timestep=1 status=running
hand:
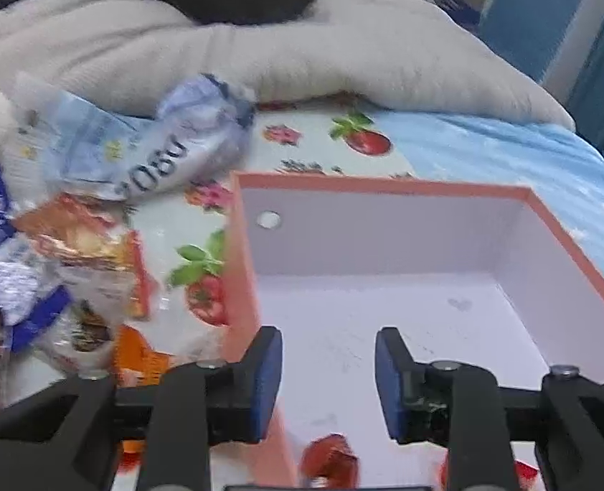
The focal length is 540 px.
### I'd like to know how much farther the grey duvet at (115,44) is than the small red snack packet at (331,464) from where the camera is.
The depth of the grey duvet at (115,44) minus the depth of the small red snack packet at (331,464) comes out to 12.1 in.

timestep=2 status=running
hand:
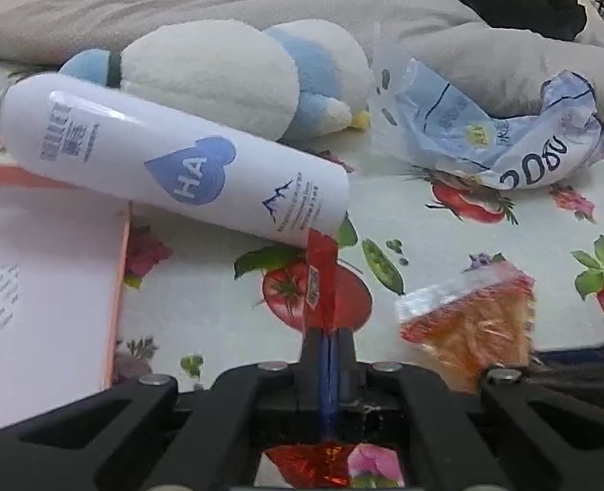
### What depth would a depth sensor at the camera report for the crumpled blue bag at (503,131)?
Measured from the camera, the crumpled blue bag at (503,131) is 19.1 in away.

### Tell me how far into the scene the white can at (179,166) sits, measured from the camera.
The distance between the lens and the white can at (179,166) is 11.3 in.

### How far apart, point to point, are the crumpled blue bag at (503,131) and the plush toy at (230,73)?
The estimated distance from the plush toy at (230,73) to the crumpled blue bag at (503,131) is 11.2 in.

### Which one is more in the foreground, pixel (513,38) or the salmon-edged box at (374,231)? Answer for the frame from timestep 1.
Out of pixel (513,38) and the salmon-edged box at (374,231), closest to the camera is the salmon-edged box at (374,231).

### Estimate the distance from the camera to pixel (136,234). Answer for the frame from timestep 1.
From the lens, pixel (136,234) is about 19.4 in away.

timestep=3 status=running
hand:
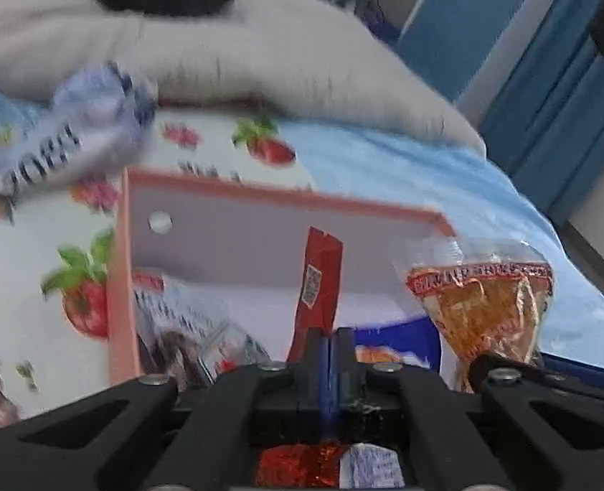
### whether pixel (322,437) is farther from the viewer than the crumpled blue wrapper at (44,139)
no

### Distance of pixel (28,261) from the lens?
In this image, the depth of pixel (28,261) is roughly 16.8 in.

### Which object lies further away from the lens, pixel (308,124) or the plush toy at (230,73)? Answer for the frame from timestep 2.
Of the pair pixel (308,124) and the plush toy at (230,73), the one farther out is pixel (308,124).

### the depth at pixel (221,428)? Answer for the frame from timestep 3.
The image puts pixel (221,428) at a depth of 3.2 in.

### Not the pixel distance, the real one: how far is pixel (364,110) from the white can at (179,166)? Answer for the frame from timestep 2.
distance from pixel (364,110) to the white can at (179,166) is roughly 7.8 in

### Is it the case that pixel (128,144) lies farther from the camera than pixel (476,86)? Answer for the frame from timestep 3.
no

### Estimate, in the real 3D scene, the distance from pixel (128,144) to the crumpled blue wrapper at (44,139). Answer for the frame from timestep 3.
The 3D distance between pixel (128,144) and the crumpled blue wrapper at (44,139) comes to 4.0 in.

